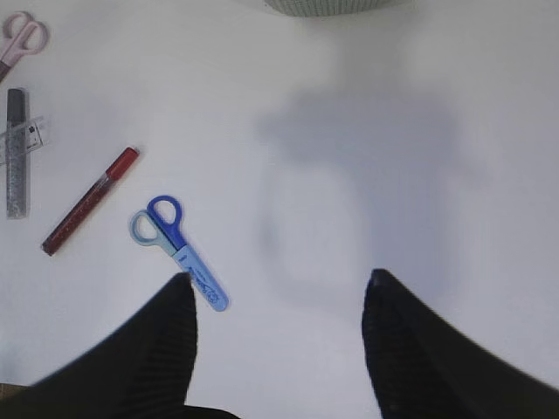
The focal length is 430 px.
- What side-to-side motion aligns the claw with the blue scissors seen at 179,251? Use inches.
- 3 inches left.
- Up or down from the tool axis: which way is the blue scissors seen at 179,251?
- Down.
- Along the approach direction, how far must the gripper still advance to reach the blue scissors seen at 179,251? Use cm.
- ~24 centimeters.
